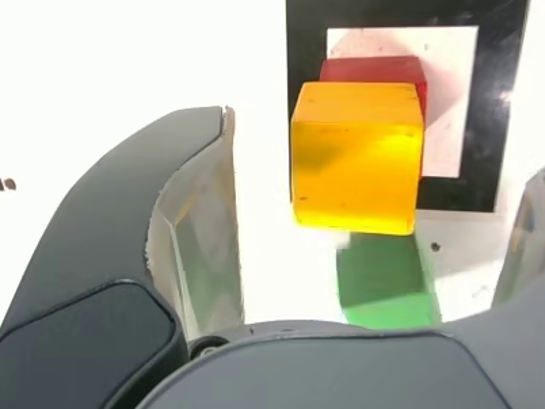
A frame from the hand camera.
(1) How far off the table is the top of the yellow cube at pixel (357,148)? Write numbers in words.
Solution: eight centimetres
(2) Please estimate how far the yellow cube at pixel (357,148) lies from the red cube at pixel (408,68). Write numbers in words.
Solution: seven centimetres
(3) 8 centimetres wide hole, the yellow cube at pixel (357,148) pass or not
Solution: yes
